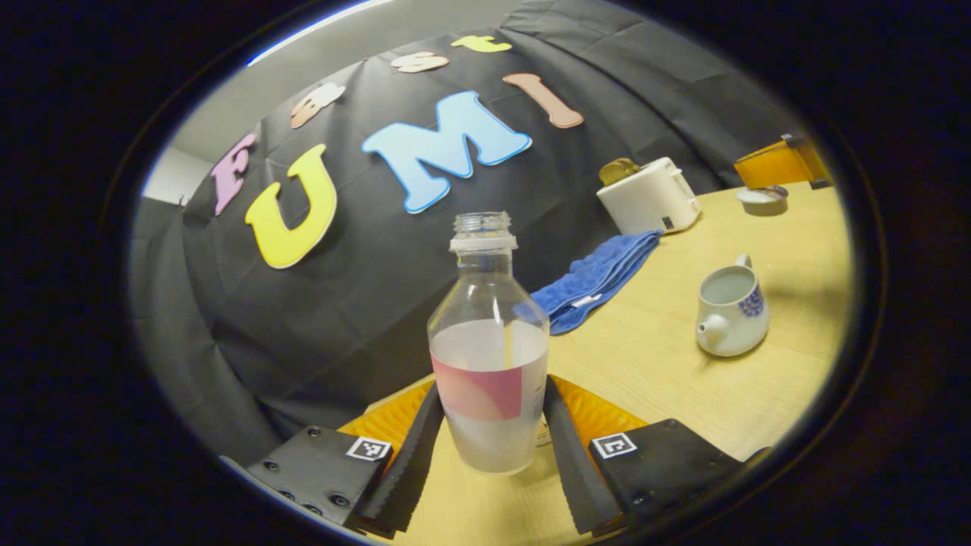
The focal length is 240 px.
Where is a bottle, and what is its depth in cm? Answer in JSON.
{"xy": [487, 323], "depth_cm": 10.0}
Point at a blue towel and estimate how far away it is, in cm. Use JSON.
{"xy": [598, 275], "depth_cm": 46.5}
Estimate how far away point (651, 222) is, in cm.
46.1
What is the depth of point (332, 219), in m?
0.518
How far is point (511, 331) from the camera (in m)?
0.100
